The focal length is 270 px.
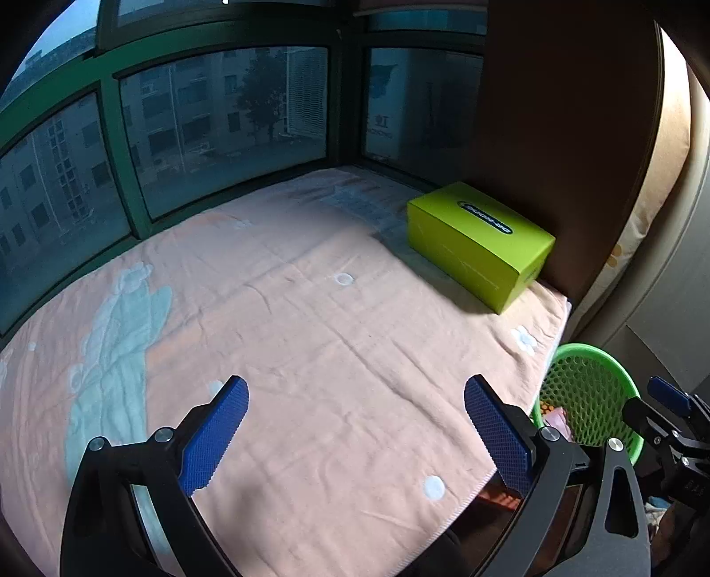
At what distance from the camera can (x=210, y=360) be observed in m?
0.296

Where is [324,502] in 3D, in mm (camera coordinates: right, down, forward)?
(-27, 179, 196)

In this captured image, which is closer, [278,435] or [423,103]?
[278,435]

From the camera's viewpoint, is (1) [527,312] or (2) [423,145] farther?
(2) [423,145]

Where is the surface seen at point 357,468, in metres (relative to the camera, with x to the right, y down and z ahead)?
(0.003, 0.154, 0.221)

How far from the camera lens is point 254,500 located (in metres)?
0.190

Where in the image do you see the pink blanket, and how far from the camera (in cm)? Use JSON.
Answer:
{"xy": [311, 333], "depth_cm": 33.1}

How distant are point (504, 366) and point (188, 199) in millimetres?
740

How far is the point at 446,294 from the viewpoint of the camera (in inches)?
15.11

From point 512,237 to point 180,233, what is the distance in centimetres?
61.7

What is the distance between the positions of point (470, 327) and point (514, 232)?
0.156 meters

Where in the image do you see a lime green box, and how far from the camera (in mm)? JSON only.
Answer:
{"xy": [479, 240], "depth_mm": 332}

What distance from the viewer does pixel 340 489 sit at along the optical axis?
205mm

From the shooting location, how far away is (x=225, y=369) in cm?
28.9

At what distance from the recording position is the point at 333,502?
0.196 m

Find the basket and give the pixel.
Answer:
(586,391)

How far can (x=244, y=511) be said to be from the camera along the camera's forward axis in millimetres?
182

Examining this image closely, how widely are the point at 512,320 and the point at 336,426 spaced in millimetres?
284

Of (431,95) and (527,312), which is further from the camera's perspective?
(431,95)

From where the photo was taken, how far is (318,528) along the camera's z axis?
0.177 metres
